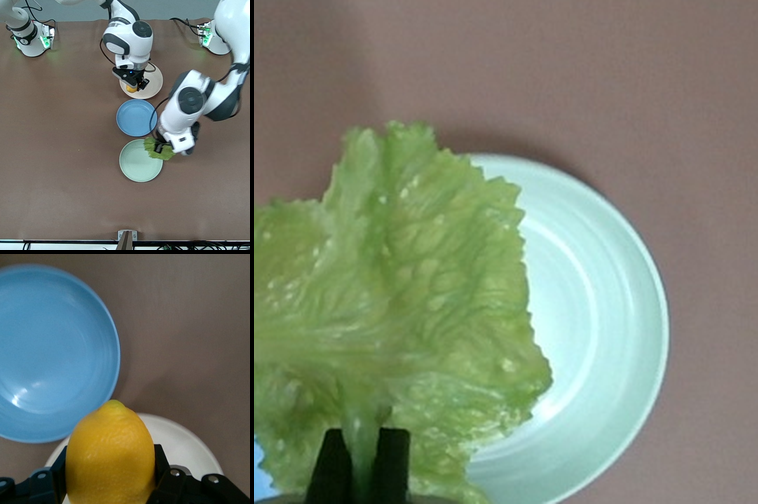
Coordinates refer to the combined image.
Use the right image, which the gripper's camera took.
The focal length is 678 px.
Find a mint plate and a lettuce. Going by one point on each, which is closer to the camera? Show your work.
Mint plate: at (596, 321), depth ~ 35.2 cm
Lettuce: at (279, 304), depth ~ 13.8 cm
Comparison: 13.8 < 35.2
Closer: lettuce
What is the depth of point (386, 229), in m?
0.15
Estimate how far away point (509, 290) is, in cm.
15.3
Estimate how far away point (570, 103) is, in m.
0.34
